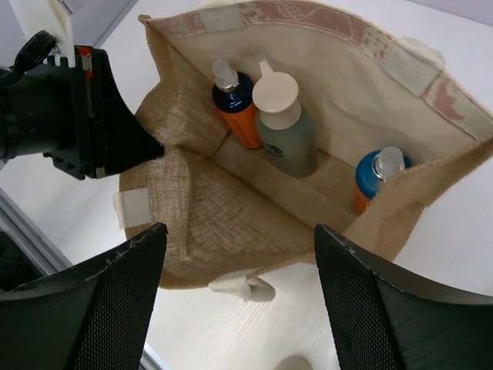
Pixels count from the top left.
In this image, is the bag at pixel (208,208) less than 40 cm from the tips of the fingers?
yep

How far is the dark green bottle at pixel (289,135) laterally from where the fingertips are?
right 5.4 cm

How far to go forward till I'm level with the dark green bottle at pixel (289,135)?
19.1 cm

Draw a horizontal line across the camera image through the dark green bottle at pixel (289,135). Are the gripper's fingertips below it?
yep

